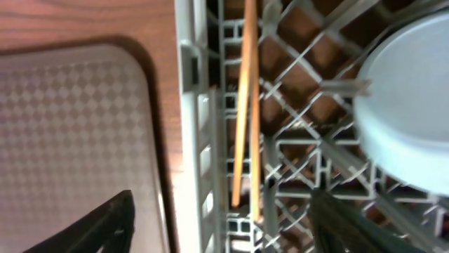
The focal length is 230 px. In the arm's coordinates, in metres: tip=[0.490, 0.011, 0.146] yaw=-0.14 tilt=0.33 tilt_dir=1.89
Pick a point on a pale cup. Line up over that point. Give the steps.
Pale cup: pixel (406, 120)
Going straight down, the gripper lands at: (242, 147)
Error right in the picture: about 0.099 m
Error up in the picture: about 0.033 m
Picture right, in the arm's axes = (cos(yaw), sin(yaw)) = (cos(-0.14), sin(-0.14)) = (0.990, -0.140)
Picture up, in the arm's axes = (-sin(yaw), cos(yaw)) = (0.140, 0.990)
Move = error right * picture right + error up * picture up = 0.099 * (0.990, -0.140) + 0.033 * (0.140, 0.990) = (0.103, 0.019) m
Target = tip + move = (0.490, 0.011) + (0.103, 0.019) = (0.593, 0.030) m
Distance to move = sqrt(0.103^2 + 0.019^2) = 0.105 m
Lined up before moving (within 0.02 m)? 0.105 >= 0.02, so no
